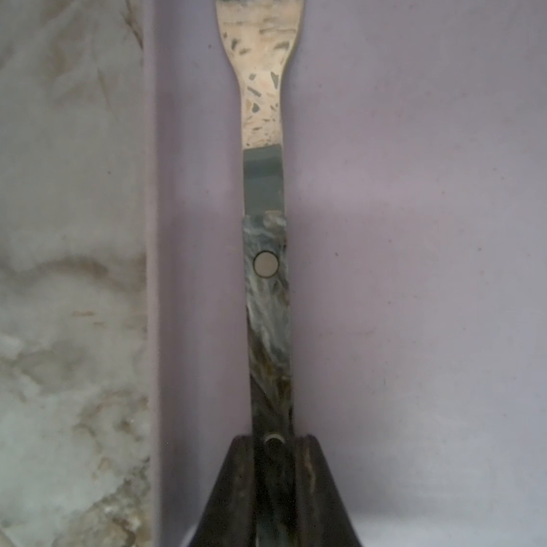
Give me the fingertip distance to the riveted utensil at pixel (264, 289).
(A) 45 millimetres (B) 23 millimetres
(A) 45 millimetres
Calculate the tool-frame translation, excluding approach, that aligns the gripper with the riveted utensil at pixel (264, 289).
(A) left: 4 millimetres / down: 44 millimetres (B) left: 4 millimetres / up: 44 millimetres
(B) left: 4 millimetres / up: 44 millimetres
